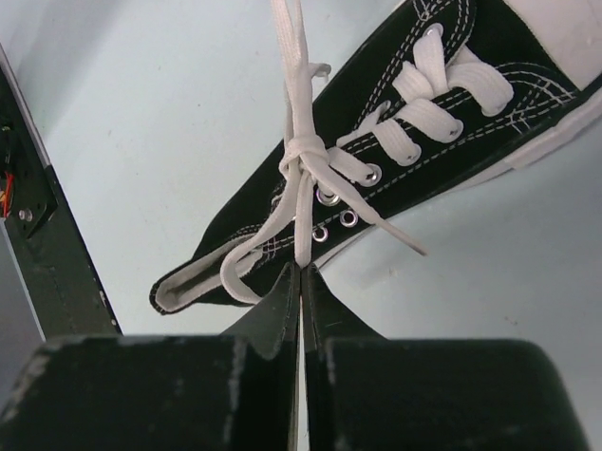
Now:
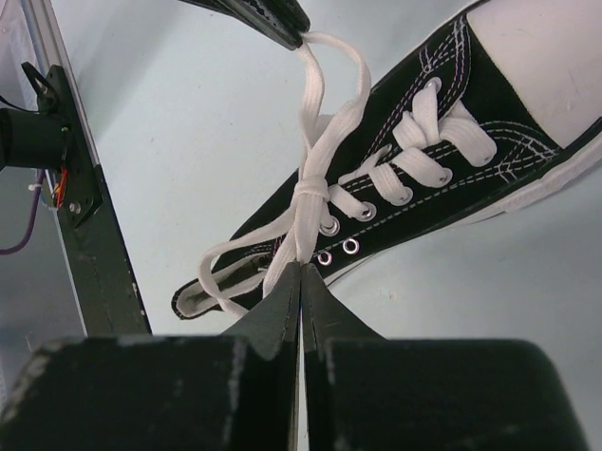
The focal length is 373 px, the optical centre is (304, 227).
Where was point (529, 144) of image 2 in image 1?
[545, 87]
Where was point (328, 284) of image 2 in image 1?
[323, 266]
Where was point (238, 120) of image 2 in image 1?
[207, 100]
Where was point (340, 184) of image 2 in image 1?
[339, 146]
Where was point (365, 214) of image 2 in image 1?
[369, 177]
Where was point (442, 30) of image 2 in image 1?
out of view
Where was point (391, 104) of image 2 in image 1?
[385, 59]
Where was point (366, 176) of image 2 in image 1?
[370, 134]
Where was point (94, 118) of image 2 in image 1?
[40, 113]
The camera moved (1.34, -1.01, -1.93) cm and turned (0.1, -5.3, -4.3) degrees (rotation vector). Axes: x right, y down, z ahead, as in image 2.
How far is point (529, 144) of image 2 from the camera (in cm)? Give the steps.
Same point in image 1: (545, 87)
Lens distortion: small
Without the rotation = (545, 87) rotated by (-0.1, 5.3, 4.3) degrees = (608, 99)
Parallax in x = 608 - 529 = 79 px
Pixels from centre = 608 - 304 = 304 px
Depth = (focal length * move right - pixels from centre * move ahead) / parallax = (373 * 1.34 - 304 * (-1.93)) / 79 = (499.82 - (-586.72)) / 79 = 1086.54 / 79 = 13.8 cm
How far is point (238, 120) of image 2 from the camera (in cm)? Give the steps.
Same point in image 1: (207, 100)
Lens distortion: small
Without the rotation = (207, 100) rotated by (-0.1, 5.3, 4.3) degrees = (253, 98)
Parallax in y = 98 - 120 = -22 px
Pixels from centre = 98 - 227 = -129 px
Depth = (focal length * move down - pixels from centre * move ahead) / parallax = (373 * (-1.01) - (-129) * (-1.93)) / (-22) = (-376.73 - 248.97) / (-22) = -625.7 / (-22) = 28.4 cm
